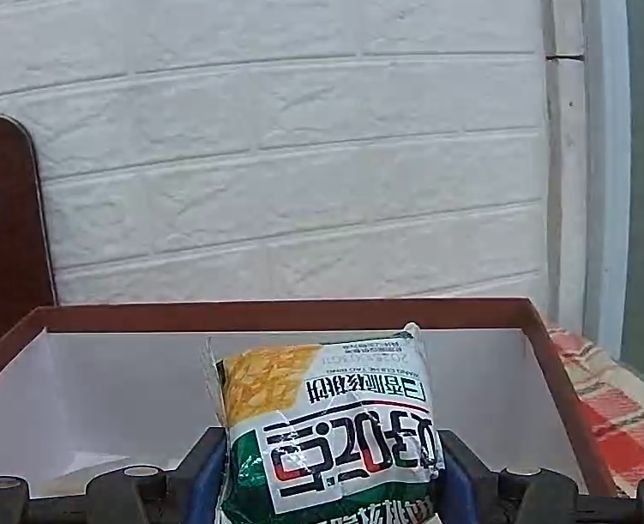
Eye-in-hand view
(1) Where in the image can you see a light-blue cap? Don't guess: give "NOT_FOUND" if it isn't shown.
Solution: NOT_FOUND
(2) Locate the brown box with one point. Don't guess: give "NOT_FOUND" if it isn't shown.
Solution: column 543, row 364
